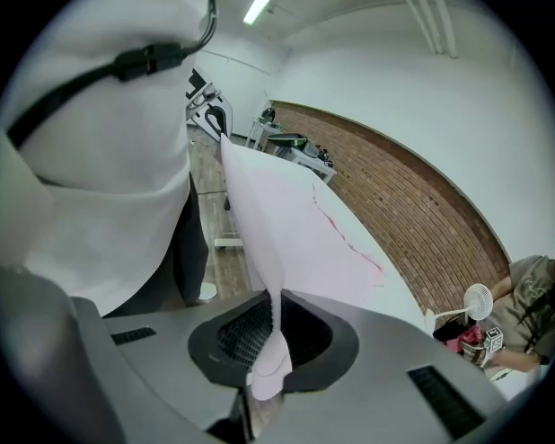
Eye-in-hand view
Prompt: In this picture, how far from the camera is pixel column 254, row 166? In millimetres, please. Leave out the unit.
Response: 554

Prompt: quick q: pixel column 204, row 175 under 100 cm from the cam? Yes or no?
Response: no

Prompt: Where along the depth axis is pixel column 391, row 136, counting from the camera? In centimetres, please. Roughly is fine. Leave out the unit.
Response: 101

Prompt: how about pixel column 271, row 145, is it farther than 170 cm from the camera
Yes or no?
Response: yes

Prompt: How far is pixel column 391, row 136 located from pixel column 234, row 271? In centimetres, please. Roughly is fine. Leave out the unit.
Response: 196

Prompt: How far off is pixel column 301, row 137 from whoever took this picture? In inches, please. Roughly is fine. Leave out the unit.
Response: 53

